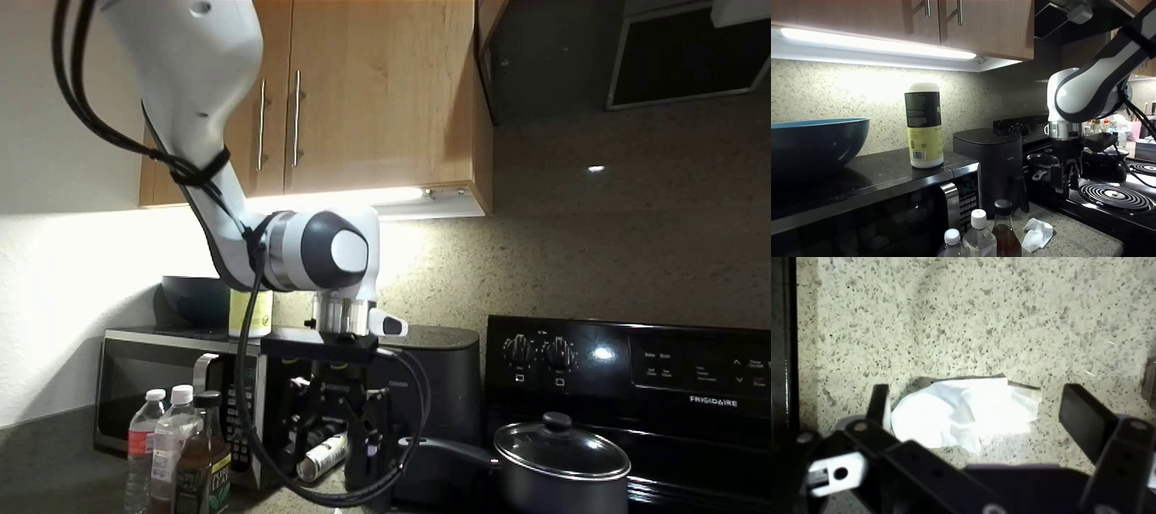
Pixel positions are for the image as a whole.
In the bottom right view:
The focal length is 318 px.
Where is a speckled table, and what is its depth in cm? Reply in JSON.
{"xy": [985, 308], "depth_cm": 31.0}
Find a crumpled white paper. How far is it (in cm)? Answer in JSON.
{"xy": [933, 416], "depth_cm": 34.2}
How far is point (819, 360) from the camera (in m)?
0.319
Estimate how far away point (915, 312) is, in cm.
30.9
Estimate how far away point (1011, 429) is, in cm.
34.9
